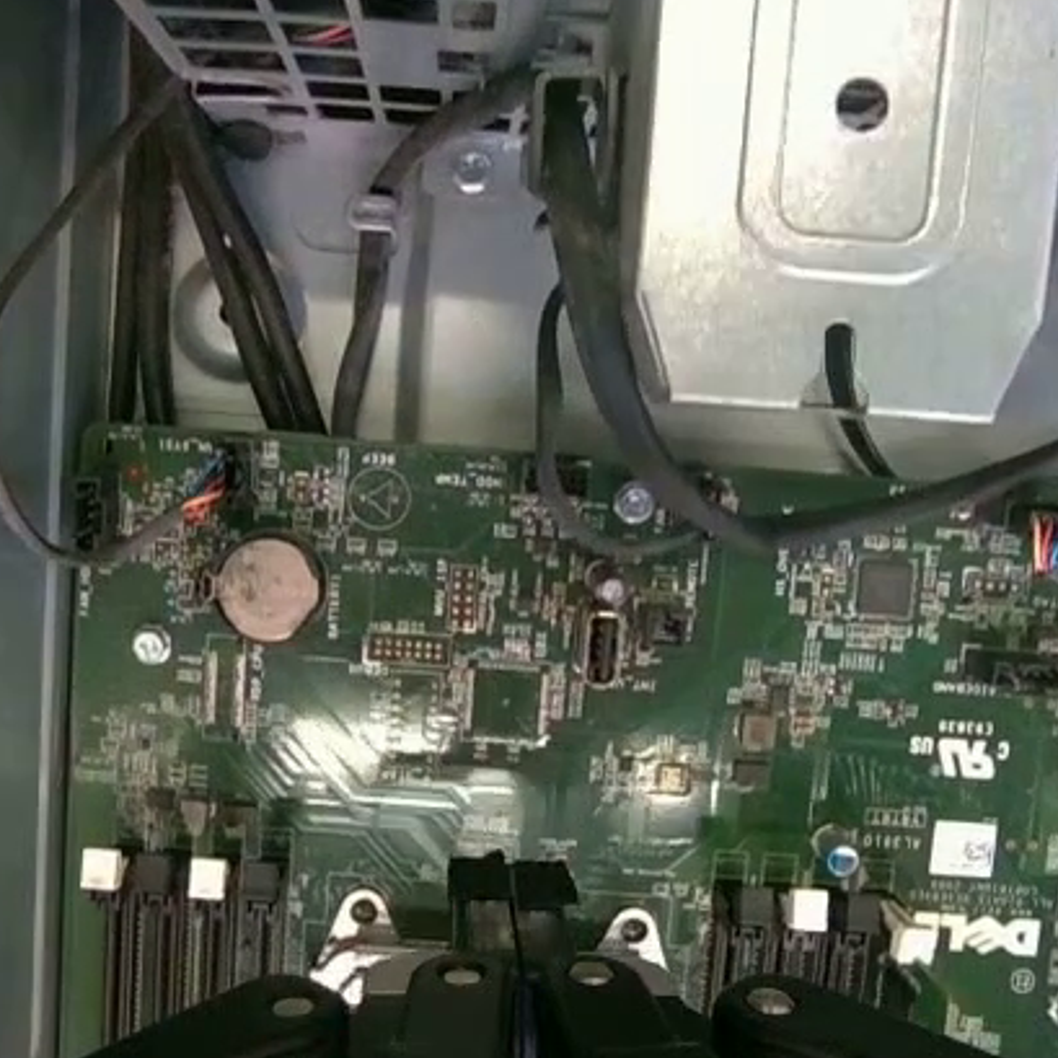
Q1. Suppose the round coin battery at <267, 580> is pushed on its right side, camera view. Does it slide toward the grey metal drive cage?
[A] no [B] yes
A1. [A] no

Q2. If a sheet were pulled sideways across the picture so it covered the round coin battery at <267, 580> before the grey metal drive cage, which side would it come from, right or left?
[A] left [B] right
A2. [A] left

